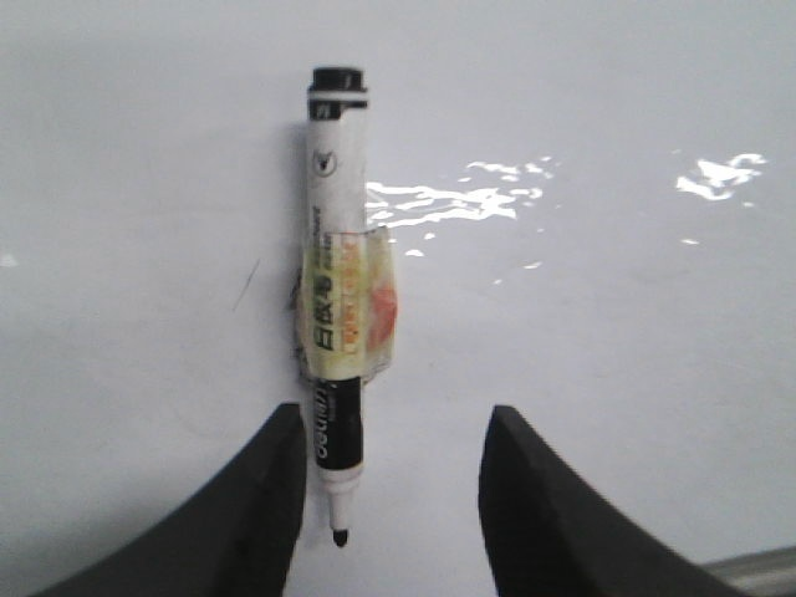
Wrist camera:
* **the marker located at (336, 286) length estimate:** 14 cm
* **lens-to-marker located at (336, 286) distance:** 16 cm
